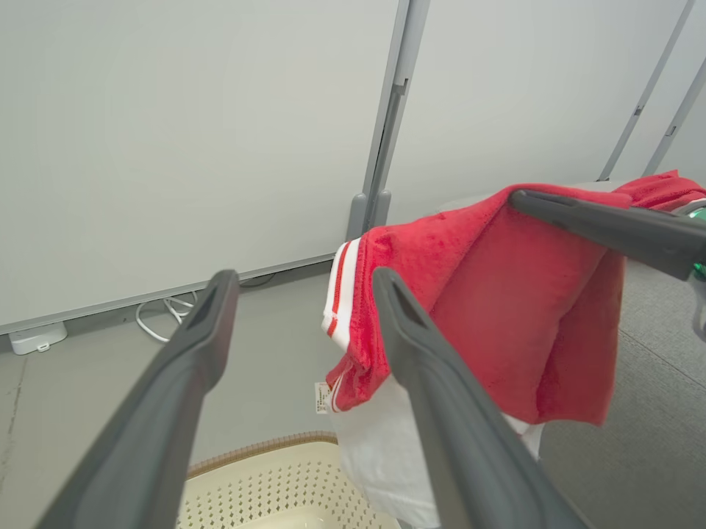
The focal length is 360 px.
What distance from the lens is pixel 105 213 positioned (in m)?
0.572

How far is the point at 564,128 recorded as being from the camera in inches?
45.50

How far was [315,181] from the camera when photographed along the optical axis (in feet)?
2.572

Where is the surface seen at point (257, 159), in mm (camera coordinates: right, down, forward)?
(-185, -207, 679)

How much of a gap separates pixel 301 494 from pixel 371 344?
402 mm

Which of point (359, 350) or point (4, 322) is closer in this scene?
point (359, 350)

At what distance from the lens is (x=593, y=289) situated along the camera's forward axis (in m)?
0.195

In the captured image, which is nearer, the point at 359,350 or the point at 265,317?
the point at 359,350

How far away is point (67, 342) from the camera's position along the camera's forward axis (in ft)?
2.142

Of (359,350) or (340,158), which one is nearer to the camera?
(359,350)

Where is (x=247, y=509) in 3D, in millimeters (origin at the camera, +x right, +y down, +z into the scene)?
(-135, 317, 451)

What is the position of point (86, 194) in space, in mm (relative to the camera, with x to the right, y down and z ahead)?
(-437, -115, 538)

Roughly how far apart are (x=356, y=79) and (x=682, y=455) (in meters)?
0.724

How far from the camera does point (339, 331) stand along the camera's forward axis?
18.9cm

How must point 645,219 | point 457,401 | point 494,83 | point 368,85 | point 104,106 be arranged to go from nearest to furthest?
point 457,401 < point 645,219 < point 104,106 < point 368,85 < point 494,83

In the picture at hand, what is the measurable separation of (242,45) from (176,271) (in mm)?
445

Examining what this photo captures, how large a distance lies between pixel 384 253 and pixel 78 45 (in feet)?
1.784

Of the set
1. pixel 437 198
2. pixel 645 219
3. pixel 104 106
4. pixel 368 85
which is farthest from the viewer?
pixel 437 198

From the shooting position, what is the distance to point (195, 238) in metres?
0.694

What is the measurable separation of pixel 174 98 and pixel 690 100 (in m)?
1.564

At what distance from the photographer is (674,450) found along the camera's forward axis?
36.2 cm

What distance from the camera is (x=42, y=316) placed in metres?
0.600

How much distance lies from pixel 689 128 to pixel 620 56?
0.378m
